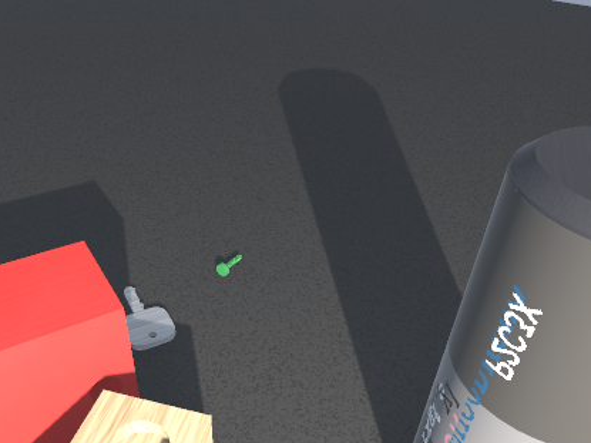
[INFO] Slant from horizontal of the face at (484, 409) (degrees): 90
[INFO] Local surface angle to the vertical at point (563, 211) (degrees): 44
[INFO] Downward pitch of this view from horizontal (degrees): 33
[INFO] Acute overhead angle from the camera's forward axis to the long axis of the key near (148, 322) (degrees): 33
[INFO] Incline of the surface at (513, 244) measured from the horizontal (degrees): 90
